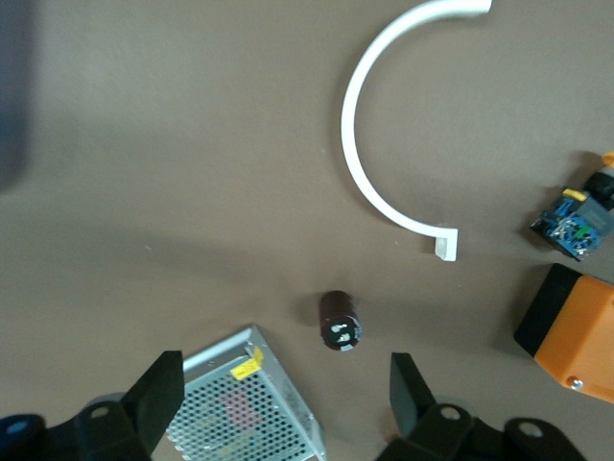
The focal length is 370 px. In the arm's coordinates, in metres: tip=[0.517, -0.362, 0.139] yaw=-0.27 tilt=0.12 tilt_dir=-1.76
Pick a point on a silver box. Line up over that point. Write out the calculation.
Silver box: at (250, 415)
Where the gripper would land: (295, 274)
Gap right in the picture ≈ -0.037 m
Gap up in the picture ≈ -0.105 m
Picture right, in the arm's axes = (cos(yaw), sin(yaw)) = (cos(-0.27), sin(-0.27)) = (0.964, -0.267)
Picture up, in the arm's axes = (-sin(yaw), cos(yaw)) = (0.267, 0.964)
Move = gap right · picture right + gap up · picture up = -0.037 · (0.964, -0.267) + (-0.105) · (0.267, 0.964) = (-0.064, -0.091) m
New position = tip + move = (0.517, -0.362) + (-0.064, -0.091) = (0.453, -0.453) m
Length of the move = √((-0.064)² + (-0.091)²) = 0.111 m
Lined up to begin with (within 0.02 m)? 0.111 ≥ 0.02, so no
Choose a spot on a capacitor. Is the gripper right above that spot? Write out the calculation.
Capacitor: at (340, 326)
Where the gripper would land: (295, 274)
Gap right in the picture ≈ 0.033 m
Gap up in the picture ≈ -0.025 m
Picture right, in the arm's axes = (cos(yaw), sin(yaw)) = (cos(-0.27), sin(-0.27)) = (0.964, -0.267)
Picture up, in the arm's axes = (-sin(yaw), cos(yaw)) = (0.267, 0.964)
Move = gap right · picture right + gap up · picture up = 0.033 · (0.964, -0.267) + (-0.025) · (0.267, 0.964) = (0.025, -0.033) m
New position = tip + move = (0.517, -0.362) + (0.025, -0.033) = (0.542, -0.395) m
Length of the move = √(0.025² + (-0.033)²) = 0.041 m
Lined up (within 0.02 m)? 0.041 ≥ 0.02, so no
